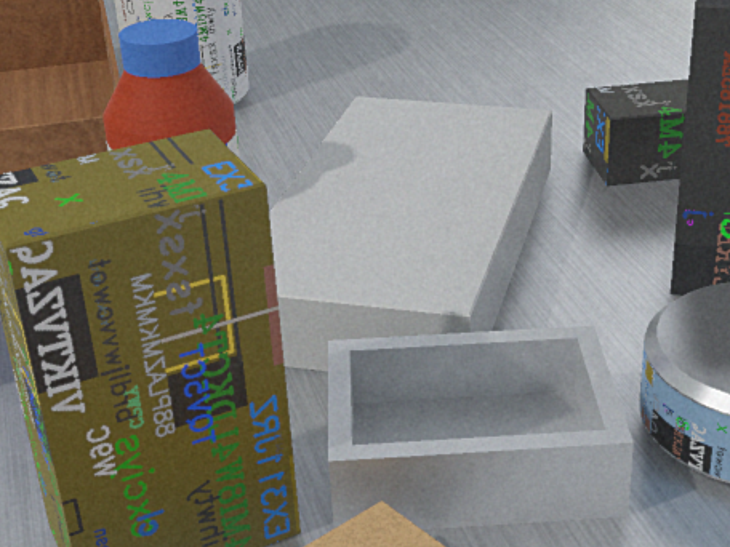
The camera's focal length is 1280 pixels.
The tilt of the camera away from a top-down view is 60°.
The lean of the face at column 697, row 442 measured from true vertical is 0°.
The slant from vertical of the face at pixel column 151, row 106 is 32°.
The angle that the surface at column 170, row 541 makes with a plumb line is 0°.
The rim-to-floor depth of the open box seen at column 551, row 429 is 2.2 centimeters.
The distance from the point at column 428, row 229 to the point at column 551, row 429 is 11.1 centimeters.
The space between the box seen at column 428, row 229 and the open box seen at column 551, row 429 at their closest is 0.7 centimeters.
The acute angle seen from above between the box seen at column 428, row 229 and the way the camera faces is 18°.
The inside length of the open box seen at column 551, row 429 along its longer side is 7.9 centimeters.
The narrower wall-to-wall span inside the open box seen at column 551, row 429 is 5.3 centimeters.
